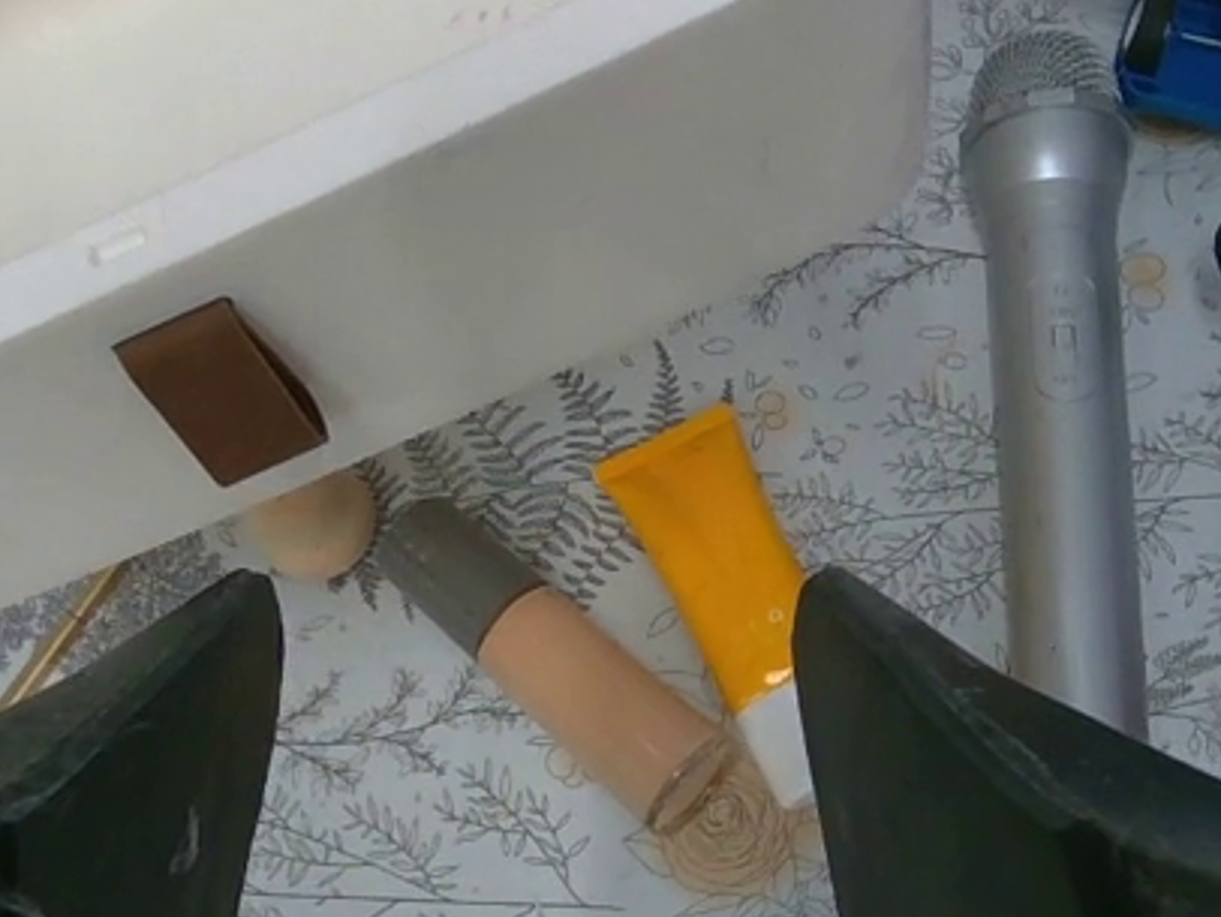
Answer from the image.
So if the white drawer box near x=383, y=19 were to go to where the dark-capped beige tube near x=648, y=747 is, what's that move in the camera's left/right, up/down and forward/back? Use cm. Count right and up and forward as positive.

[6.3, -17.3, 4.6]

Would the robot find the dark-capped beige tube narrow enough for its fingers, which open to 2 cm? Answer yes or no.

No.

